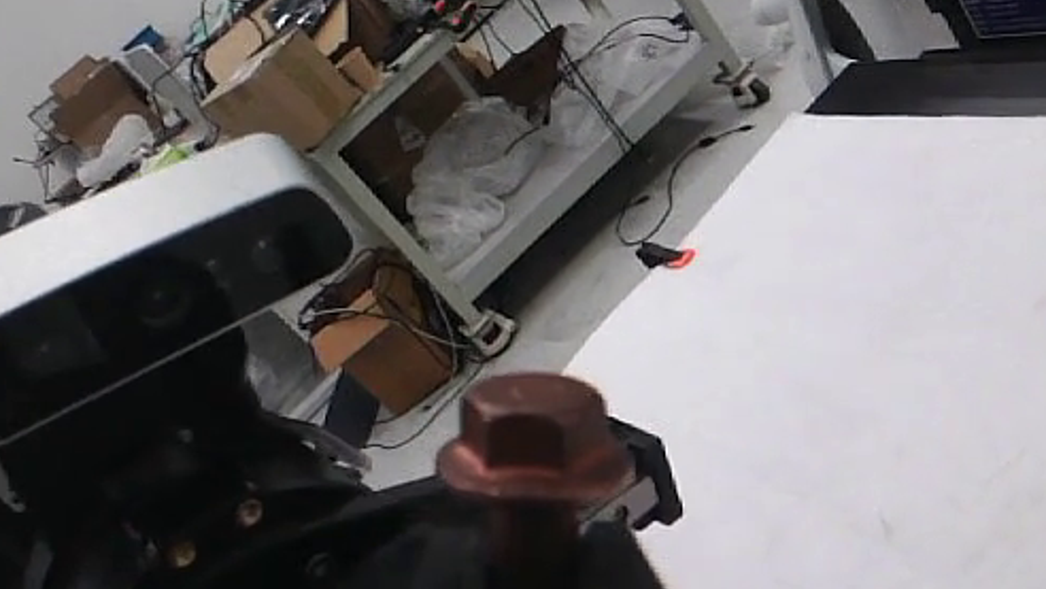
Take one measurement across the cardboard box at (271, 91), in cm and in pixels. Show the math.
Actual size: about 20.8 cm
Edges: (244, 64), (319, 139)
Size in the image = sqrt((319 - 244)^2 + (139 - 64)^2) = 106 px
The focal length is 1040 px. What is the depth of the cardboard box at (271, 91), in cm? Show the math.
Distance from the camera = focal length * actual size / size in the image = 1040 * 20.8 / 106 = 204.1 cm
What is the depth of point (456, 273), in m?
2.273
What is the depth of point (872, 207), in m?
0.664
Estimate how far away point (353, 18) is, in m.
2.147
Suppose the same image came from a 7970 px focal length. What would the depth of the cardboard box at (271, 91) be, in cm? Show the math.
Distance from the camera = focal length * actual size / size in the image = 7970 * 20.8 / 106 = 1563.9 cm
